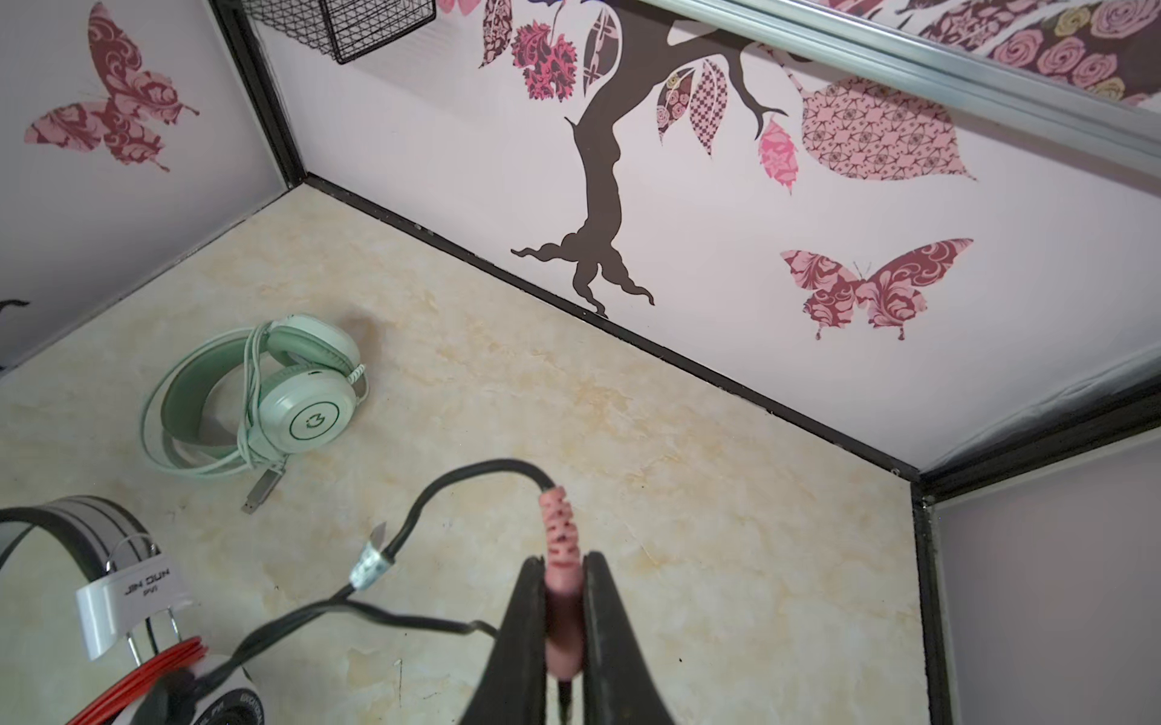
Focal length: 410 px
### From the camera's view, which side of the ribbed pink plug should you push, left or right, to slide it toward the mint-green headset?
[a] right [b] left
a

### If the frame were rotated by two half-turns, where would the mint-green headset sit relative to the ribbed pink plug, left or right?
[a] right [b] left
b

